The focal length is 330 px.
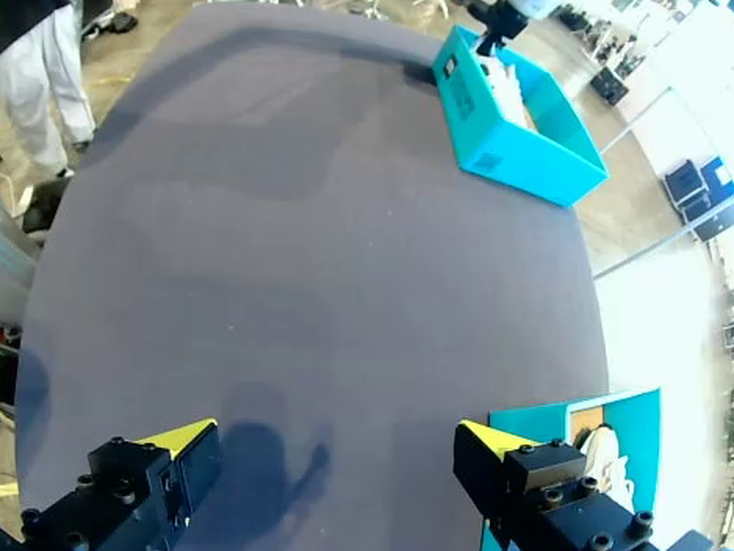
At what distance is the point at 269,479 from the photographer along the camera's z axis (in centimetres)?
29.7

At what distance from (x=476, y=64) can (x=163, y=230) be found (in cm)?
59.1

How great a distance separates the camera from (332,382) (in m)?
0.359

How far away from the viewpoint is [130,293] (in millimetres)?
321

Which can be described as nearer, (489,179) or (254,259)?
(254,259)

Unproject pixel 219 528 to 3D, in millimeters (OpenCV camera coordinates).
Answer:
(-157, 275, 255)

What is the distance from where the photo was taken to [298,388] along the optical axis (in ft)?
1.132

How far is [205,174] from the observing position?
1.345ft

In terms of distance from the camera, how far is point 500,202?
1.846 ft

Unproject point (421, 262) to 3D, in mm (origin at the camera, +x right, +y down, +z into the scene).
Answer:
(77, -19, 457)

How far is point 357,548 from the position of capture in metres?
0.289

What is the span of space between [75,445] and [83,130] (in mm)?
1639

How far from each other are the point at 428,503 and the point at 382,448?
0.101 m

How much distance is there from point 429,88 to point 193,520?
2.828ft

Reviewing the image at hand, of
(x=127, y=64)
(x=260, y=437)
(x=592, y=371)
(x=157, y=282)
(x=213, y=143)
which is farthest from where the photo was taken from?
(x=127, y=64)

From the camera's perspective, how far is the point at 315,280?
399 millimetres

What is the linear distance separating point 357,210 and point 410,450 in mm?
324

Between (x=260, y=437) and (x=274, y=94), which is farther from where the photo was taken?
(x=274, y=94)

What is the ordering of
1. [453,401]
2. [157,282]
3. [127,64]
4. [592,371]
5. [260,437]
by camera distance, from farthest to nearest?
[127,64] → [592,371] → [453,401] → [157,282] → [260,437]

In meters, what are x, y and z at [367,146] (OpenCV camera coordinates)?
(0.003, -0.212, 0.513)

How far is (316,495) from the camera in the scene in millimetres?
304

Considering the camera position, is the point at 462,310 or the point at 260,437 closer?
the point at 260,437

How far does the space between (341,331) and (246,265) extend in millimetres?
140
